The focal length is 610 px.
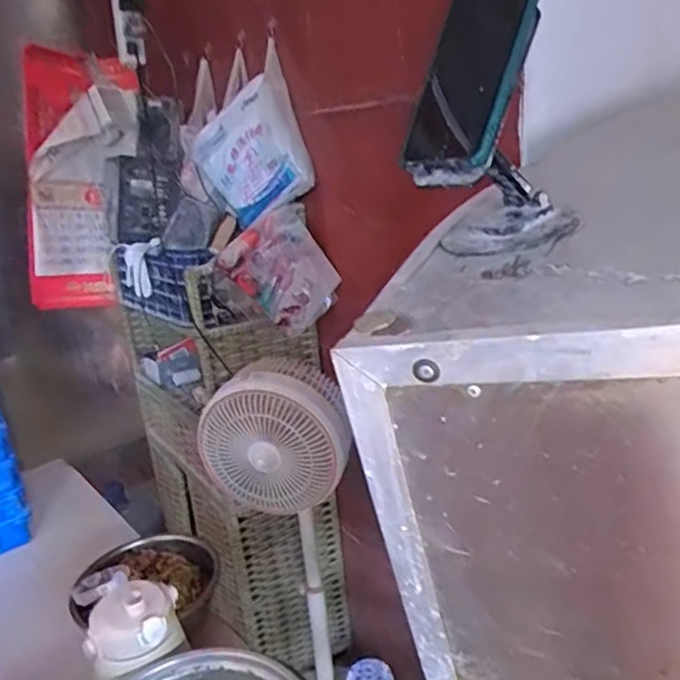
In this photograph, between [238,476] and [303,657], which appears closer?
[238,476]

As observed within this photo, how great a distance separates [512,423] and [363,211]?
1.014 metres

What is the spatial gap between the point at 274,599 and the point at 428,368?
1.353 metres

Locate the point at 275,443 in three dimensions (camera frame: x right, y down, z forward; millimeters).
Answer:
(-106, 169, 1002)

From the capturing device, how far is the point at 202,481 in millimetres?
1493

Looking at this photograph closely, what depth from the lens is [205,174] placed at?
1.347 meters

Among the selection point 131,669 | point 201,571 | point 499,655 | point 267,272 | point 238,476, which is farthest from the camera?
point 267,272

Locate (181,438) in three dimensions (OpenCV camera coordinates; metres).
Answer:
(-0.404, 0.252, 1.567)

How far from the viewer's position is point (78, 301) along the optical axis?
1.720 m

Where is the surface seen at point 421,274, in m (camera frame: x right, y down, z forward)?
(0.056, -0.045, 0.423)

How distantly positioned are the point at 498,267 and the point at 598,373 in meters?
0.121

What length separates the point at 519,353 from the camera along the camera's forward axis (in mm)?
301

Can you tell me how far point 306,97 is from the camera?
1268 millimetres

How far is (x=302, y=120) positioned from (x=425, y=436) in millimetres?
1076

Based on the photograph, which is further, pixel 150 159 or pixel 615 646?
pixel 150 159

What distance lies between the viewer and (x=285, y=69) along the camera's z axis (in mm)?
1206

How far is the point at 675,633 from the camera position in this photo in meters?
0.341

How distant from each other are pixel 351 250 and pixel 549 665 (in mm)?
1033

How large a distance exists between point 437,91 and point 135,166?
3.874 ft

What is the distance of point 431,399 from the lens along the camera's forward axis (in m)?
0.334

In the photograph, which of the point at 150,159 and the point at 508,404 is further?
the point at 150,159

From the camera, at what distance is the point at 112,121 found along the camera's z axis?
4.986 feet

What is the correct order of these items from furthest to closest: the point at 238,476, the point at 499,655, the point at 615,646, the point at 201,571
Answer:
the point at 238,476, the point at 201,571, the point at 499,655, the point at 615,646
